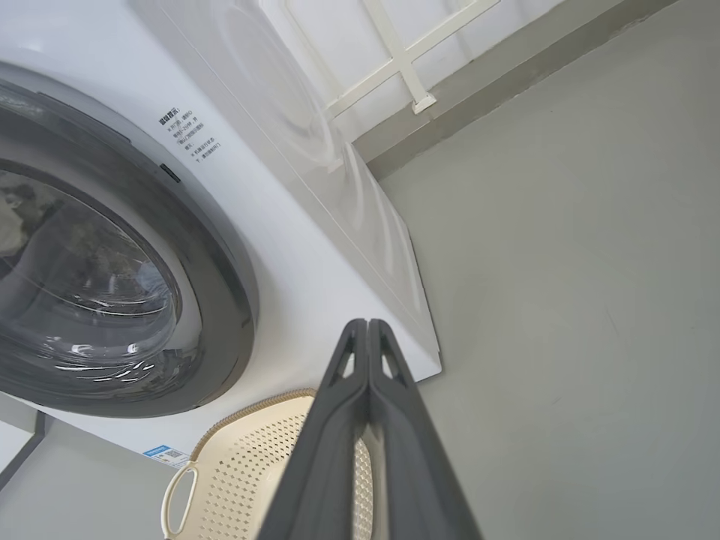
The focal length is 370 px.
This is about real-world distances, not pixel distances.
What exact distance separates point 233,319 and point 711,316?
0.518 m

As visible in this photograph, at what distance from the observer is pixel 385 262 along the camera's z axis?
531mm

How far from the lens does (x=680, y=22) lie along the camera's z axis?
2.545ft

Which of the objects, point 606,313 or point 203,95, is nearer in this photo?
point 203,95

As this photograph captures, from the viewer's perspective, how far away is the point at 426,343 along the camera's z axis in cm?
51.9

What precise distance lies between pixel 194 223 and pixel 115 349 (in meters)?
0.303

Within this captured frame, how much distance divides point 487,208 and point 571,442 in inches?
18.36

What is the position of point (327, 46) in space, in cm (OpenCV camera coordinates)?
(-8.8, -60.5, 97.7)

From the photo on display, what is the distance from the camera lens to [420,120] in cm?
101.9

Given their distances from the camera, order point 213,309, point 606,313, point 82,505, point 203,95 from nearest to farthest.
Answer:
1. point 203,95
2. point 213,309
3. point 606,313
4. point 82,505

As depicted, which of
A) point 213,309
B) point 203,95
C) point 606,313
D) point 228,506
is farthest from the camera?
point 228,506

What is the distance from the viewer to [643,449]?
35.5 cm

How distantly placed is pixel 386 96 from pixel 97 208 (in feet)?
3.059

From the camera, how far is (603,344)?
1.456ft

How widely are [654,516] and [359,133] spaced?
1078 millimetres

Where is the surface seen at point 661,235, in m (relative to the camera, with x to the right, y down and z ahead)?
(0.407, -0.047, 0.488)

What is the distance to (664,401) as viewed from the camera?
37.0cm

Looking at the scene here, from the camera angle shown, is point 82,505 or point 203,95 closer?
point 203,95

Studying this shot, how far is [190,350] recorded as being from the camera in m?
0.417

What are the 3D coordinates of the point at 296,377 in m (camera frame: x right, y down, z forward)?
(-0.092, 0.156, 0.531)

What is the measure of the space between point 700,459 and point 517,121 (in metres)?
0.790

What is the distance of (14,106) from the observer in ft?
0.821
